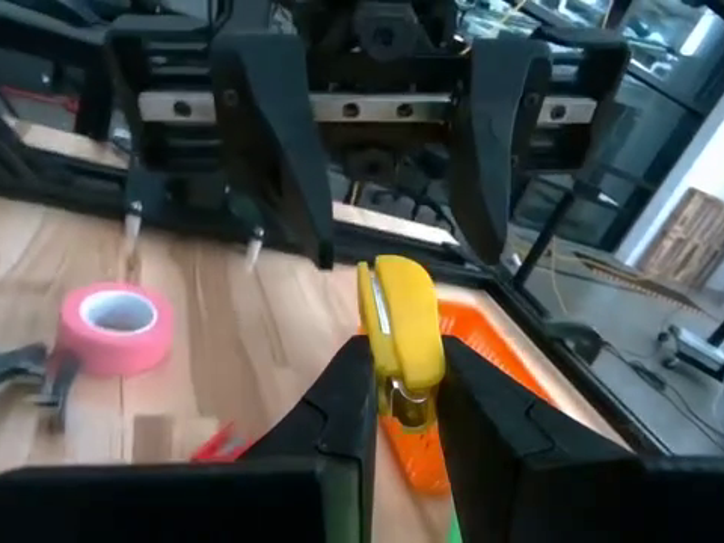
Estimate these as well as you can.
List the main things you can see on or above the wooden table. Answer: yellow stapler, pink tape roll, orange basket, red object, dark metal tool, robot grippers
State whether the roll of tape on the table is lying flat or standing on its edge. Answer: lying flat
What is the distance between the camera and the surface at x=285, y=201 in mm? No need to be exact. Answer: 142 millimeters
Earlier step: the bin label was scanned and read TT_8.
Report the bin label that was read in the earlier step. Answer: TT_8
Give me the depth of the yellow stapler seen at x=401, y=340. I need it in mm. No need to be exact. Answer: 93 millimeters
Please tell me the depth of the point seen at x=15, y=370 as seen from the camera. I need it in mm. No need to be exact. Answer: 237 millimeters
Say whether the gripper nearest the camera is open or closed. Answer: The nearest gripper is closed around a yellow object.
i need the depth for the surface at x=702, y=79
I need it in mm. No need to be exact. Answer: 4119 millimeters
